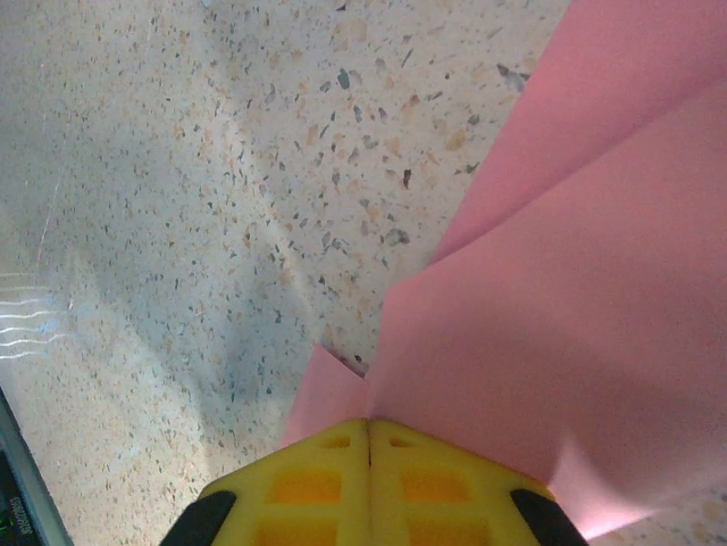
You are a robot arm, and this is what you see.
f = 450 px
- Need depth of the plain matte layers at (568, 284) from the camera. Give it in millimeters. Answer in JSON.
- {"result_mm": 67}
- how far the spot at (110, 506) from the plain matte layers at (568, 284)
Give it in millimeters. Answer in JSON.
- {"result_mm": 240}
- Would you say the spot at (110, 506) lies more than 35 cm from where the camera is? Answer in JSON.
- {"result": false}
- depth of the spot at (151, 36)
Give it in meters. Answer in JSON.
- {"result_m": 0.164}
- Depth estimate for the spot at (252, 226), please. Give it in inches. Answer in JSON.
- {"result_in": 4.9}
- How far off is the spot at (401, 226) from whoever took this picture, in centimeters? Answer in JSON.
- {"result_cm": 9.0}
